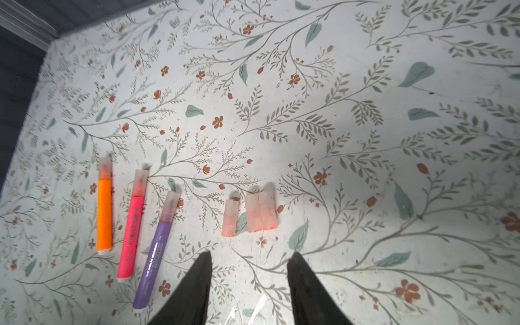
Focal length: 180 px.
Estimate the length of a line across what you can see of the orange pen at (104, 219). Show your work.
Actual size: about 13.3 cm
Opposite edges: (104, 157), (104, 254)
Apparent size = 254 - 157 = 97 px
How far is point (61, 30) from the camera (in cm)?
46.2
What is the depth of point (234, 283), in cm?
19.2
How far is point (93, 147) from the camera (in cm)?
31.6
